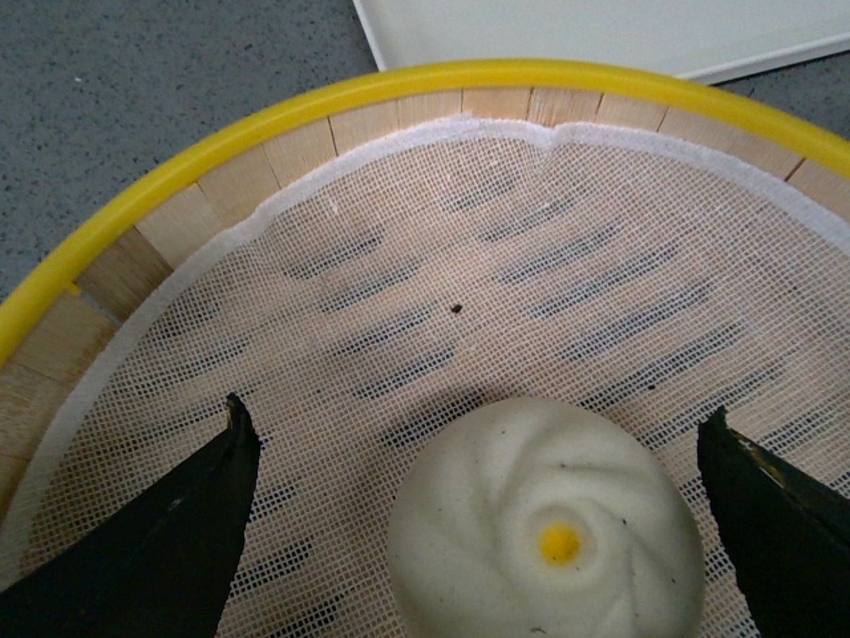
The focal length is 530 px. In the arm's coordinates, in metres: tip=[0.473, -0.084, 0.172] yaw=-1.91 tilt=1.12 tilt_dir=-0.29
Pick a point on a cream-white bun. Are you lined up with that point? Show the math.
Cream-white bun: at (545, 537)
Spot straight below the gripper: (470, 438)
Gap right in the image ≈ 0.010 m
Gap up in the image ≈ -0.021 m
Image right, in the arm's axes = (cos(yaw), sin(yaw)) = (cos(-1.91), sin(-1.91)) = (-0.333, -0.943)
Image up, in the arm's axes = (-sin(yaw), cos(yaw)) = (0.943, -0.333)
Move = gap right · image right + gap up · image up = 0.010 · (-0.333, -0.943) + (-0.021) · (0.943, -0.333) = (-0.023, -0.002) m
Goal = tip + move = (0.473, -0.084) + (-0.023, -0.002) = (0.450, -0.086) m
Length of the move = √((-0.023)² + (-0.002)²) = 0.023 m
Lined up (within 0.02 m)? 0.023 ≥ 0.02, so no
